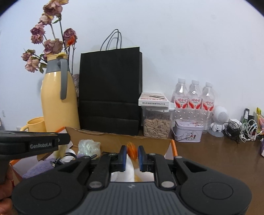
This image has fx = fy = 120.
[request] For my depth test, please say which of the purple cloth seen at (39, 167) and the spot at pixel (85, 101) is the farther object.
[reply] the spot at pixel (85, 101)
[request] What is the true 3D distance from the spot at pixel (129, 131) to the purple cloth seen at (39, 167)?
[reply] 33.9 cm
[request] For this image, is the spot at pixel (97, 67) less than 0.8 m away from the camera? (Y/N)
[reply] Y
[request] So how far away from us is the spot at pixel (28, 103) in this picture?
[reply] 68.4 cm
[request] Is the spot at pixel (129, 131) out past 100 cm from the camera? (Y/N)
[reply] N
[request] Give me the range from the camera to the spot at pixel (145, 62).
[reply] 48.7 cm
